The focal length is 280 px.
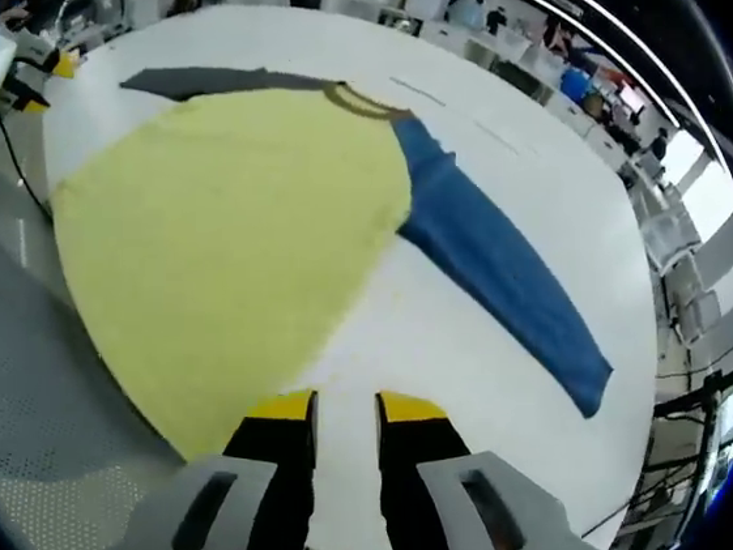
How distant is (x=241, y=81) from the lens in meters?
0.323

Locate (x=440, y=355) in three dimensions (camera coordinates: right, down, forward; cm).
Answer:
(5.5, 5.9, 19.3)

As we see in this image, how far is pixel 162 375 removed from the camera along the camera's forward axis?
13.6cm

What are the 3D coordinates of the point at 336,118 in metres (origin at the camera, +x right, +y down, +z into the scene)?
(-0.035, -0.197, 0.306)

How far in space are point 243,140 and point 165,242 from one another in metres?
0.144

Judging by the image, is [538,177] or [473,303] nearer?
[473,303]

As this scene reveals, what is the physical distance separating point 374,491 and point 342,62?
64.1 cm

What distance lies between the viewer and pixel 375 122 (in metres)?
0.320

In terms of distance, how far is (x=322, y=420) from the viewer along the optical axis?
0.153m

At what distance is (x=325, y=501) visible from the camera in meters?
0.127

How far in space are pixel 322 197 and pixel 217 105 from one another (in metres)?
0.226

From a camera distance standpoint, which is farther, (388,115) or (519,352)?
(388,115)

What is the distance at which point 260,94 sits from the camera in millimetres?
308

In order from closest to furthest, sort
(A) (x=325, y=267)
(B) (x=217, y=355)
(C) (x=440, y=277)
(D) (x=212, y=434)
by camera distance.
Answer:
(D) (x=212, y=434) → (B) (x=217, y=355) → (A) (x=325, y=267) → (C) (x=440, y=277)

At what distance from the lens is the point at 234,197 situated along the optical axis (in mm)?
214

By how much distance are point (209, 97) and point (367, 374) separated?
397 millimetres

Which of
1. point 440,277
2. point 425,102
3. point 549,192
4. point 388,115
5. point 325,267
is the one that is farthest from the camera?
point 425,102

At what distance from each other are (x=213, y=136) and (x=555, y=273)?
0.423 m

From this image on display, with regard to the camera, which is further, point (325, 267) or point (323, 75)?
point (323, 75)

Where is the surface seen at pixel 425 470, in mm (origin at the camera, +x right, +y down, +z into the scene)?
(17, 52, 59)

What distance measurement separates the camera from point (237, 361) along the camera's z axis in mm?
156

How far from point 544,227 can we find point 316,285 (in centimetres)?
30.1

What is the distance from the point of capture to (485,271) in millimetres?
240
